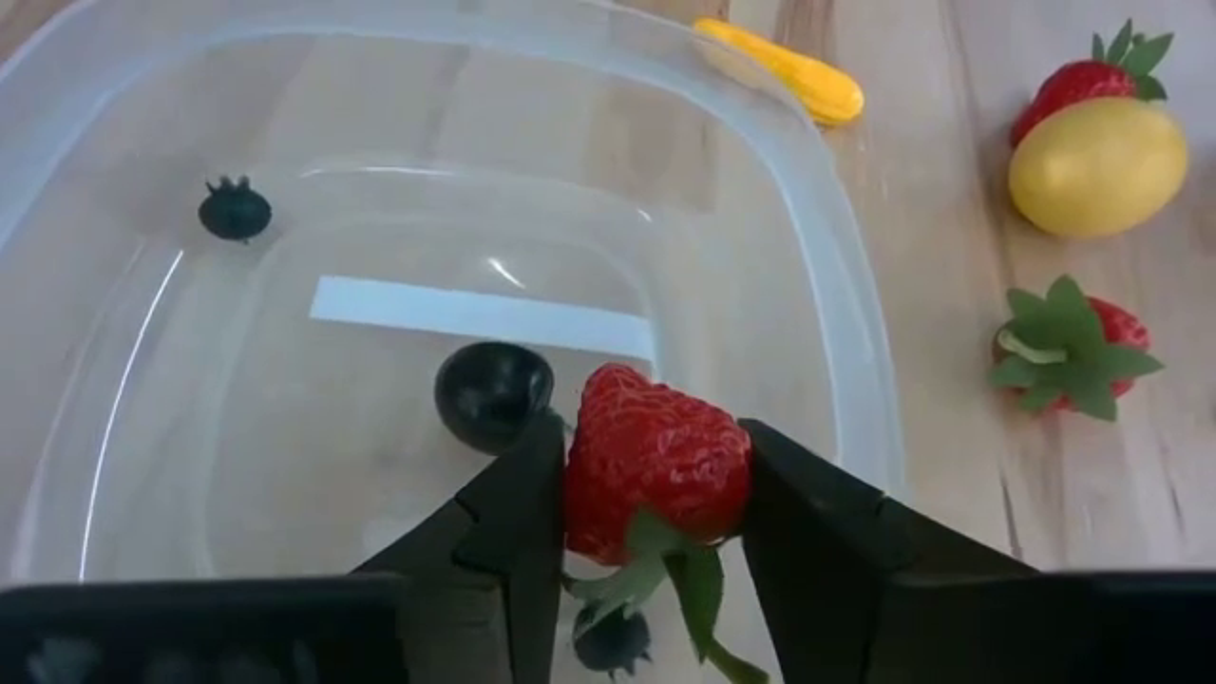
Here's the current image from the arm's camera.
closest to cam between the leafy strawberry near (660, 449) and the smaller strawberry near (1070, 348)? leafy strawberry
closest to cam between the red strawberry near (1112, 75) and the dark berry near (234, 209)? dark berry
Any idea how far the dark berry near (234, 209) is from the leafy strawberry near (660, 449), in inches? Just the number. 5.2
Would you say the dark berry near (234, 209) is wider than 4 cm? nope
